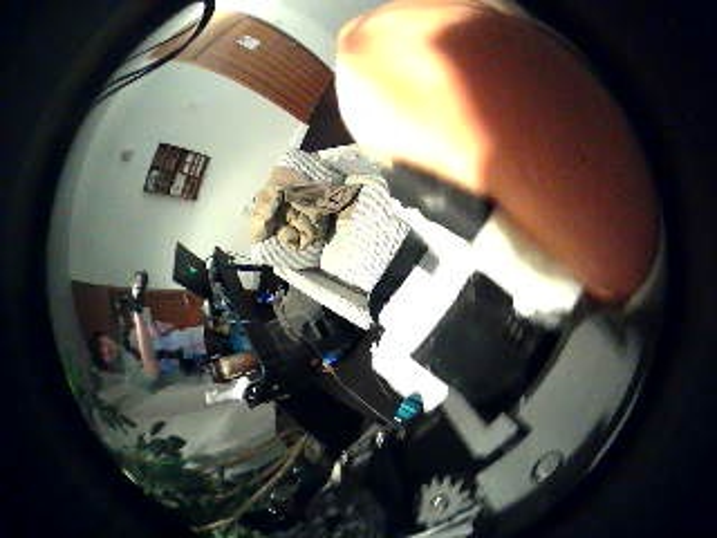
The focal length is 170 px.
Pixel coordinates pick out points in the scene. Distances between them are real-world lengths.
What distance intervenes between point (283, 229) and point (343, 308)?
46.7cm

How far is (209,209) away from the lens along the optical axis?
160.6 centimetres

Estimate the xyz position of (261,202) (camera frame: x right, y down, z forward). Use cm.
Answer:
(-44.1, -29.1, 70.3)

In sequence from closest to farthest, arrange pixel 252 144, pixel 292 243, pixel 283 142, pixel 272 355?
pixel 272 355 → pixel 292 243 → pixel 252 144 → pixel 283 142

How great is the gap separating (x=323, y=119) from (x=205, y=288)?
8.152 feet

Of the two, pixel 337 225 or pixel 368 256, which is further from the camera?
pixel 337 225

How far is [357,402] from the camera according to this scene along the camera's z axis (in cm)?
117.6

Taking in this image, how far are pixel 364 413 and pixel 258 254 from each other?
147.6 cm

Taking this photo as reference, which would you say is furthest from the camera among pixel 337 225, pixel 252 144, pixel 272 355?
pixel 252 144

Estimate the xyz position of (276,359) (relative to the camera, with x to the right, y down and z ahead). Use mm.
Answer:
(-319, 388, 594)

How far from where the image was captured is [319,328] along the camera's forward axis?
3.103 ft

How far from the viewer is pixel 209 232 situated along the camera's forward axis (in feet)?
5.569

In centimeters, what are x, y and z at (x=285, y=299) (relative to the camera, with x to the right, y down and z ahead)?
(-51.7, 25.7, 119.4)

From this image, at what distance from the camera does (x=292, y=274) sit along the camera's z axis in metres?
0.890

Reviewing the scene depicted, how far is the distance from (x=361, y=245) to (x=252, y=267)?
0.842 m

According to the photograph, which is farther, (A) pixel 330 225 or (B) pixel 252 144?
(B) pixel 252 144

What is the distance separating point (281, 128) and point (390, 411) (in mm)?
3388

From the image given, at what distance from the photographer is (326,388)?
1353 mm

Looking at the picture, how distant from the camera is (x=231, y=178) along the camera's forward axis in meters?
1.666

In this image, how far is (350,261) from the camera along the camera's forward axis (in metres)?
0.864

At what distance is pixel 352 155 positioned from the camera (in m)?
0.743

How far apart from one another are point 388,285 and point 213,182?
2.393 metres

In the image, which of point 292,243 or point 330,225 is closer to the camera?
point 292,243
